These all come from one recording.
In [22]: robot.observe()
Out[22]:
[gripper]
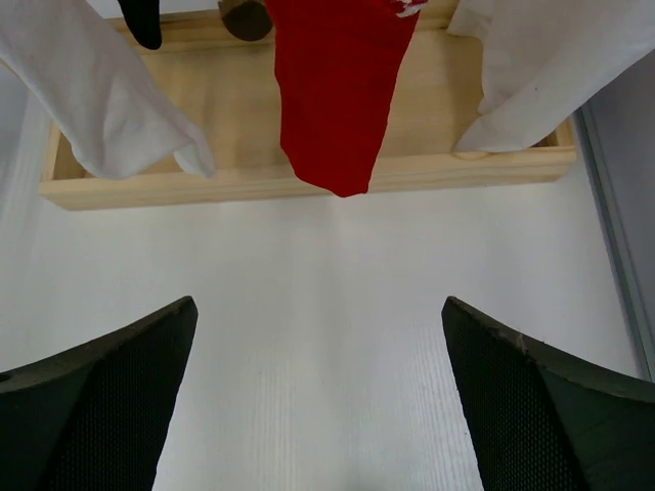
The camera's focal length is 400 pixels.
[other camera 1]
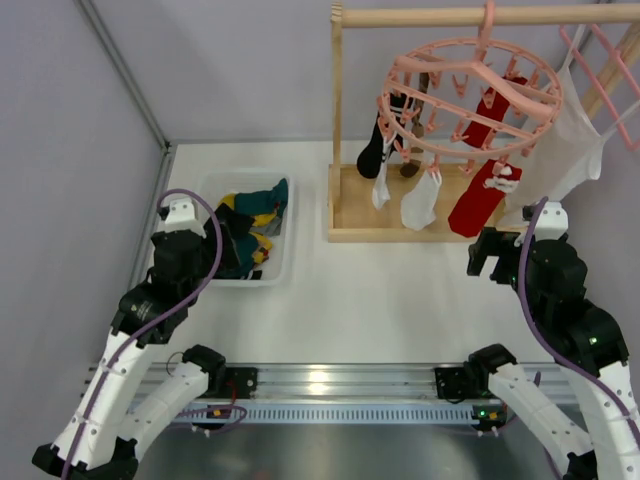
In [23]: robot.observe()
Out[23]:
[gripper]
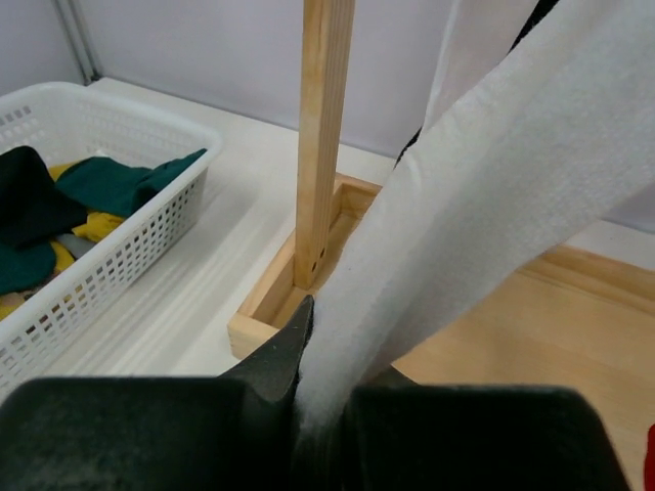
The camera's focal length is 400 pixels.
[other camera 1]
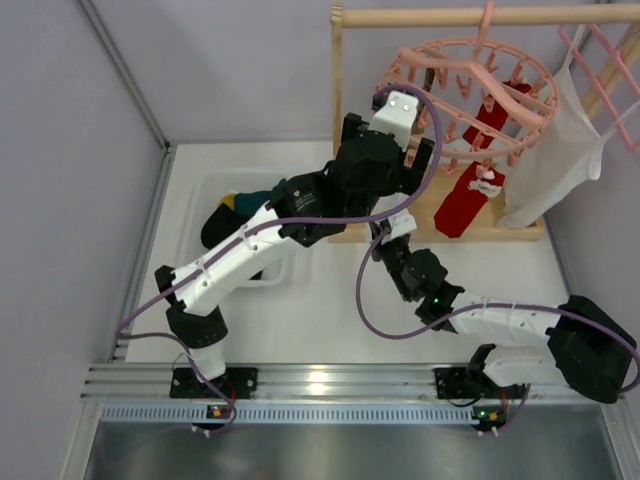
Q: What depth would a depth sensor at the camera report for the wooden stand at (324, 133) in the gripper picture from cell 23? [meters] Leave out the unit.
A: 0.290
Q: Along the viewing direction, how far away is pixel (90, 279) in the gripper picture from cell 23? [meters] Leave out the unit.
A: 0.316
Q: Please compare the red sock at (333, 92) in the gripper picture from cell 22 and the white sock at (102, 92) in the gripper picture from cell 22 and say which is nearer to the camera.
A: white sock
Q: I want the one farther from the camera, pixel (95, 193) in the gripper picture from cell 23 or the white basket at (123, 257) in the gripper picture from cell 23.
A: pixel (95, 193) in the gripper picture from cell 23
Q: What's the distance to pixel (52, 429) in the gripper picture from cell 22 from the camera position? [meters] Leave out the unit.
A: 0.070
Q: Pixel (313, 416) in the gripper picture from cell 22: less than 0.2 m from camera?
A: no
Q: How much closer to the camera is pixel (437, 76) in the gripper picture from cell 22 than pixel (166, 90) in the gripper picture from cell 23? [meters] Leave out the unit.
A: 0.228
